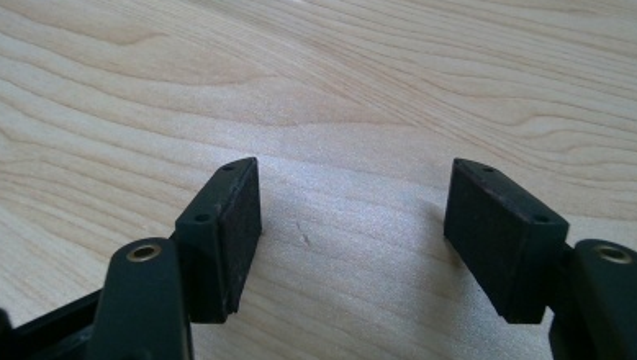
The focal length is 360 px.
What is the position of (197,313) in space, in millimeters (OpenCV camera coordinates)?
(-24, 26, 70)

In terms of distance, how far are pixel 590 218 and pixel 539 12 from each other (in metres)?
0.100

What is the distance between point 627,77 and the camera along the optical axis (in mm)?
138

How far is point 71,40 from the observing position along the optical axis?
0.149m

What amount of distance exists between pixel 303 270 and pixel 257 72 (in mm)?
80

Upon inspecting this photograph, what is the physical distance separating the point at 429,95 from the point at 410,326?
0.273 ft

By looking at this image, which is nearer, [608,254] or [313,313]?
[608,254]

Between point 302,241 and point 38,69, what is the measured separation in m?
0.128

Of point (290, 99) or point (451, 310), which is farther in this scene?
point (290, 99)

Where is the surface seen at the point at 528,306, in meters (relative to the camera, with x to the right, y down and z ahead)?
(0.042, 0.025, 0.071)

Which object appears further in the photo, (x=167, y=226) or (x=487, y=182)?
(x=167, y=226)

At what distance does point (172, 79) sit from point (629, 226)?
16.7 centimetres

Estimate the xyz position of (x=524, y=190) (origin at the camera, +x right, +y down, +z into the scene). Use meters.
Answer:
(0.045, 0.002, 0.076)

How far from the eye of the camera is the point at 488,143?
0.408 ft

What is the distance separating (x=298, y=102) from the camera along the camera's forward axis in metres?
0.133

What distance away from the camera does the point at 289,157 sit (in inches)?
4.81

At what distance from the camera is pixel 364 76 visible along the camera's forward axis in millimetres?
139

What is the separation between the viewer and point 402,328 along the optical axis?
9.7 cm

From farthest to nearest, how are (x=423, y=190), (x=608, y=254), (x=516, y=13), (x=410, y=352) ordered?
(x=516, y=13), (x=423, y=190), (x=410, y=352), (x=608, y=254)

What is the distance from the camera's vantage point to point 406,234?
10.9cm

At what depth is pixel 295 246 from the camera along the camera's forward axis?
0.354 ft

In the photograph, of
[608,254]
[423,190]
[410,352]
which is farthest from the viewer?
[423,190]

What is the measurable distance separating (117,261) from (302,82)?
0.314 feet
